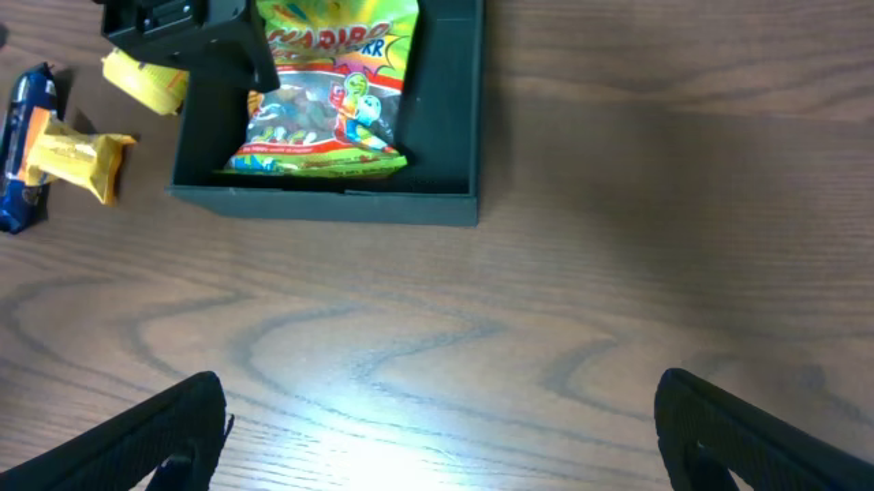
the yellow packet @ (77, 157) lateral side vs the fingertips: left
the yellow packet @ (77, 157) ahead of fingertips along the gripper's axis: 269 millimeters
